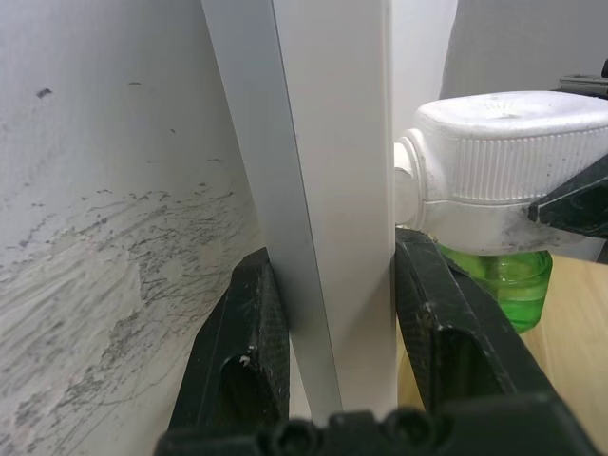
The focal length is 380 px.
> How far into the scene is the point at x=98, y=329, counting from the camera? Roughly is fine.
4 inches.
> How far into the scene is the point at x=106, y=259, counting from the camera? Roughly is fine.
4 inches.
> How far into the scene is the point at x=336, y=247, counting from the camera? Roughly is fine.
3 inches.
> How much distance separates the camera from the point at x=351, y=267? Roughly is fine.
3 inches.
